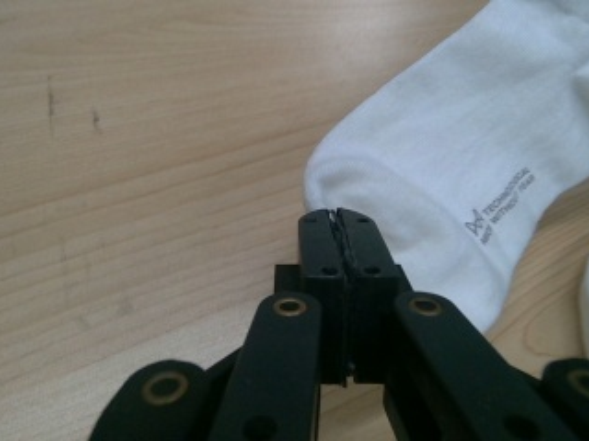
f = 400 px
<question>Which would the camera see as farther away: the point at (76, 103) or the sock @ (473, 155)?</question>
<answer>I think the point at (76, 103).</answer>
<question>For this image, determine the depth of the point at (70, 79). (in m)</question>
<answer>Roughly 0.211m.</answer>
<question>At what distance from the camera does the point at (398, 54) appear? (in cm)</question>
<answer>I'd estimate 23.7cm.</answer>
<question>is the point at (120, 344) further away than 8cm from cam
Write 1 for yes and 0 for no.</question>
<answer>1</answer>
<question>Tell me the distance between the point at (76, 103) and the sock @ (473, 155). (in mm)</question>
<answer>Roughly 191mm in a straight line.</answer>
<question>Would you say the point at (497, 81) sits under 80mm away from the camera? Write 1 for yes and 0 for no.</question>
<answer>0</answer>
